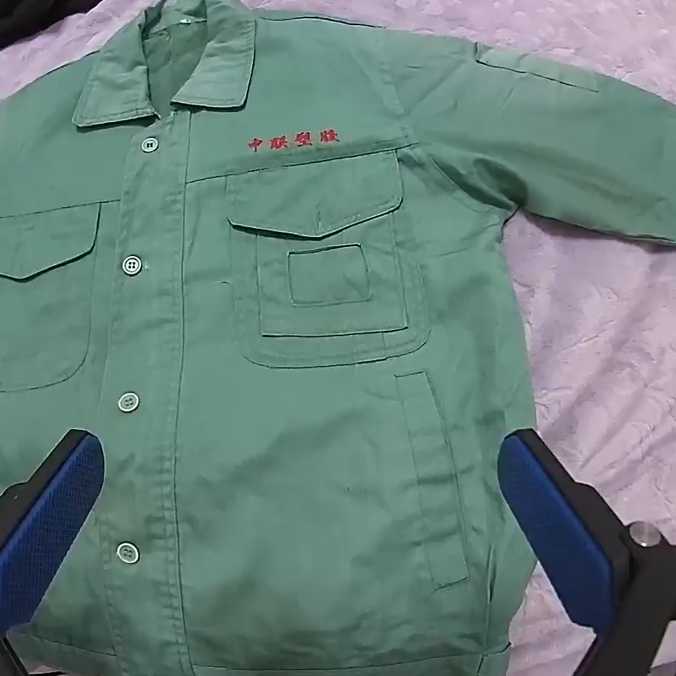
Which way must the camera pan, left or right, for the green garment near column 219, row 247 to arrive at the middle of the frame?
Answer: Left
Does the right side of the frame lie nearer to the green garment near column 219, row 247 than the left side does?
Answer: No
